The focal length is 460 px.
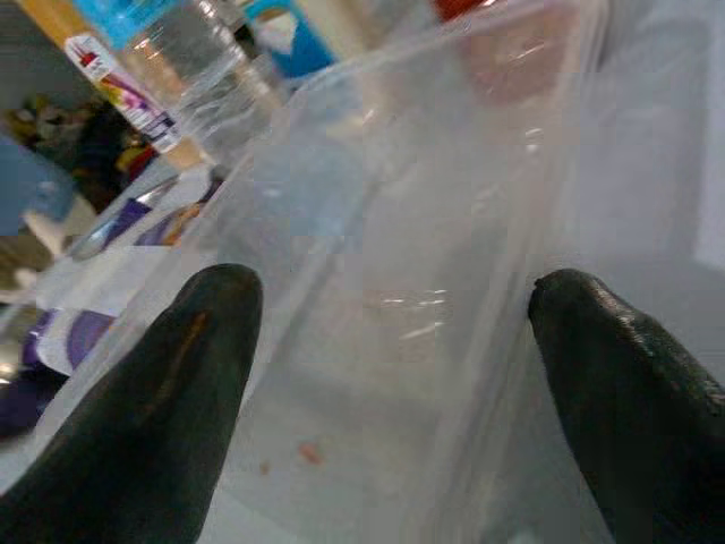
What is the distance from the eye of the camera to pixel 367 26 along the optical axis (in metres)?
0.191

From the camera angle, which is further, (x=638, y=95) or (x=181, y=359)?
(x=638, y=95)

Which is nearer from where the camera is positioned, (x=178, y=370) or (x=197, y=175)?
(x=178, y=370)

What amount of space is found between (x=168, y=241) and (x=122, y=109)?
0.199 metres

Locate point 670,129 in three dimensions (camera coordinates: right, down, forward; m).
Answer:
(0.093, -0.041, 0.140)

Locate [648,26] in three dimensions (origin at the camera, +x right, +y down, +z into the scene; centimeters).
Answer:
(10.7, -9.0, 17.4)

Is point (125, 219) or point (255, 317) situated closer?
point (255, 317)

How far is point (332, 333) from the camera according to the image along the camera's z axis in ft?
0.516

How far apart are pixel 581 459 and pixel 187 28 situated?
250mm

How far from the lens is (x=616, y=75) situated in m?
0.168

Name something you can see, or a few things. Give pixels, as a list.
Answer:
- container [395, 227]

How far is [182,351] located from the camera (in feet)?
0.220

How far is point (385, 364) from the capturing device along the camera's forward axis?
136 mm

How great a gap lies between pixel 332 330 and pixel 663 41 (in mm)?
157

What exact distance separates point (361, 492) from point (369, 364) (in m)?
0.041

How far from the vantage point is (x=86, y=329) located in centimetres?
18.4

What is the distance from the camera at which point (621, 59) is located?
0.171 meters

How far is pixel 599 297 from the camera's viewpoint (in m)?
0.079
